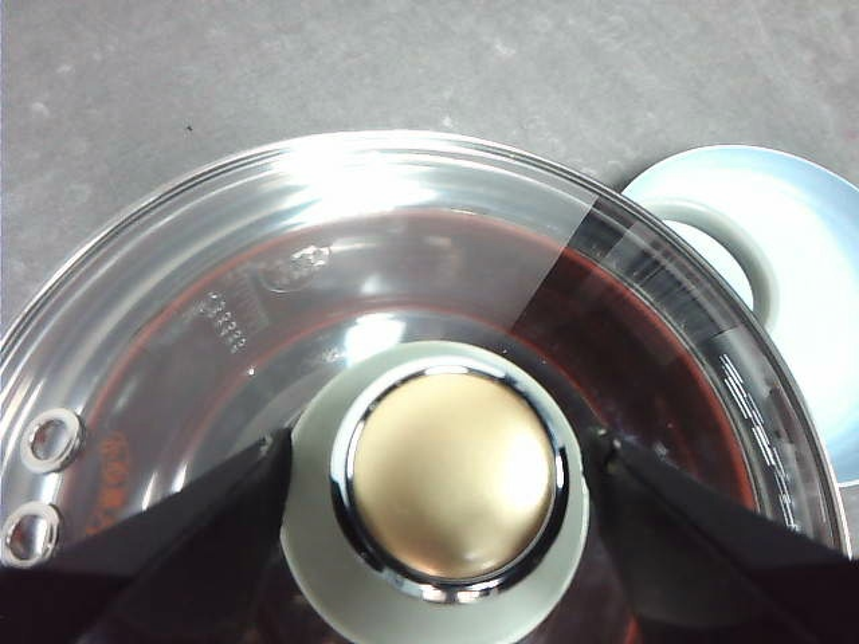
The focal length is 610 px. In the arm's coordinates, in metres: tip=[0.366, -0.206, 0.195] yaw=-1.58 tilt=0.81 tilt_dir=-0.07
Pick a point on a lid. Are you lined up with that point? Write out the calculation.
Lid: at (302, 258)
Spot straight below the gripper: (439, 445)
Gap right in the image ~ -0.046 m
Gap up in the image ~ 0.081 m
Image right, in the arm's axes = (cos(yaw), sin(yaw)) = (cos(-1.58), sin(-1.58)) = (-0.009, -1.000)
Image up, in the arm's axes = (-sin(yaw), cos(yaw)) = (1.000, -0.009)
Move = gap right * image right + gap up * image up = -0.046 * (-0.009, -1.000) + 0.081 * (1.000, -0.009) = (0.081, 0.045) m
Goal = tip + move = (0.366, -0.206) + (0.081, 0.045) = (0.447, -0.161) m
Distance to move = sqrt(0.081**2 + 0.045**2) = 0.093 m
Lined up (within 0.02 m)? 0.093 >= 0.02, so no
